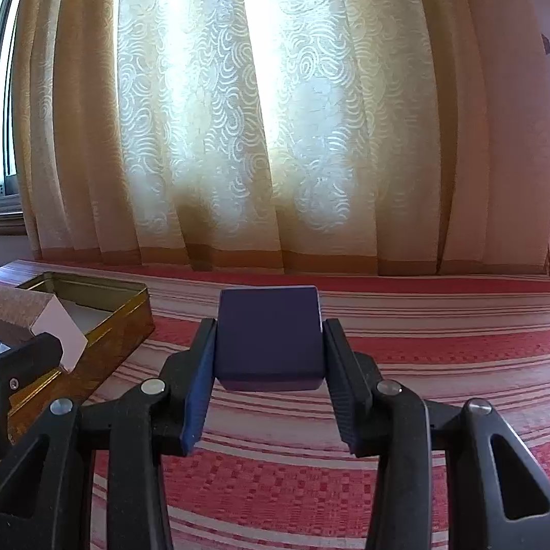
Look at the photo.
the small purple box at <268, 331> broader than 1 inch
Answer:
Yes
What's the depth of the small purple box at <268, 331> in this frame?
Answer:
11.1 centimetres
